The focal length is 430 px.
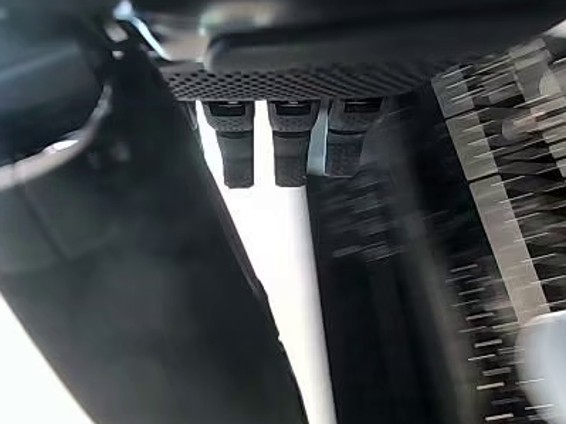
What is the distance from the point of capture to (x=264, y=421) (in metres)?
0.076

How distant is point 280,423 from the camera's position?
0.257 ft

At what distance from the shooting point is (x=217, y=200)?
64mm

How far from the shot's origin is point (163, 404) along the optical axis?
2.58 inches

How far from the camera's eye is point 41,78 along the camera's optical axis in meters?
0.050

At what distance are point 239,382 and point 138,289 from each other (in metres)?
0.025

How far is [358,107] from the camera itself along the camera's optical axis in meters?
0.120

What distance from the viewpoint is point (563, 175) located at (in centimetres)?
44.6

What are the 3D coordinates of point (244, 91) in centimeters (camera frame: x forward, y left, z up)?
(7.6, 0.7, 2.2)

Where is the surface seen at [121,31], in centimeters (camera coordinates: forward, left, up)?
(5.2, 2.0, 2.2)

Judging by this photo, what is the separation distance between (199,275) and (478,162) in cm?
44.6

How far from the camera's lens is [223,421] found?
0.071m

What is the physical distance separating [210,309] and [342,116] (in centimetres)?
8.3

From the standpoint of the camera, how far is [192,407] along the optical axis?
6.8cm

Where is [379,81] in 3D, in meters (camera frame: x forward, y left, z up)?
(0.072, -0.016, 0.022)

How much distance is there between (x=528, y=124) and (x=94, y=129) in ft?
1.689
